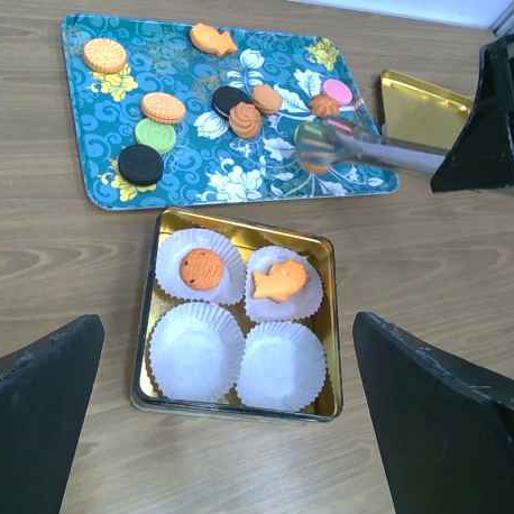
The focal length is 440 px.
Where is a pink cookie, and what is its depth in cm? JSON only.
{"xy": [336, 89], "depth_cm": 59.2}
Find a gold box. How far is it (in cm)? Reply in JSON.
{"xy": [248, 236], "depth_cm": 43.0}
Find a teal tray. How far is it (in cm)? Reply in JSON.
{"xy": [213, 167], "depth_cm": 48.0}
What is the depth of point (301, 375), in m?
0.403
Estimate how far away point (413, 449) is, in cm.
10.2
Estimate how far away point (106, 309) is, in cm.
38.5
